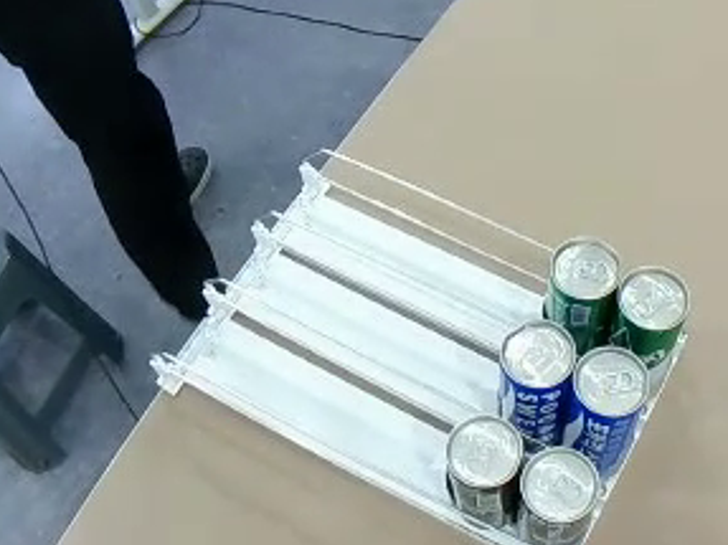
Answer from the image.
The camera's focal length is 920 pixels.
As the crow flies, the dispenser at column 348, row 320 to pixel column 323, row 338 is 2.7 cm.
The camera is separated from the dispenser at column 348, row 320 by 78.6 cm.
In this image, the depth of pixel column 366, row 191 is roughly 85.9 cm.
Pixel column 333, row 49 sits deeper in the scene than pixel column 561, row 424, by 159.8 cm.
From the lens, pixel column 62, row 477 is about 172.1 cm away.
The vector from pixel column 333, row 49 to pixel column 298, row 515 has a length of 170.8 cm.
A string stretched from pixel column 346, row 277 to pixel column 366, row 191 would measure 9.6 cm.
